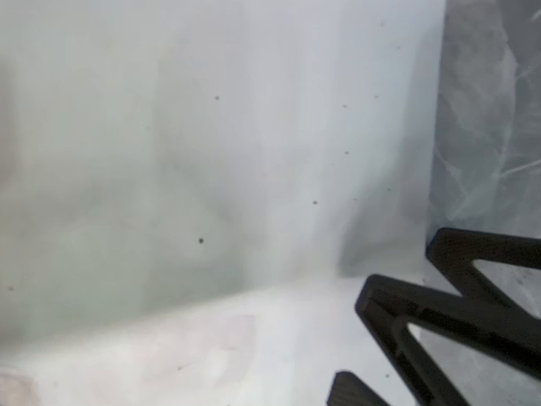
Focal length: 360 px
Relative to the camera, the spot at column 111, row 159 sits at a depth of 9.3 centimetres.
Looking through the camera, the spot at column 4, row 169 is about 7.8 centimetres away.
A straight line from the spot at column 451, row 153 to the spot at column 473, row 101 would be 2.1 centimetres long.
The spot at column 502, row 250 lies at roughly 17.0 centimetres from the camera.
In camera coordinates, the spot at column 236, row 378 has a depth of 13.8 centimetres.
Comparing the spot at column 380, row 282 with the spot at column 451, row 153, the object at greater depth is the spot at column 451, row 153.
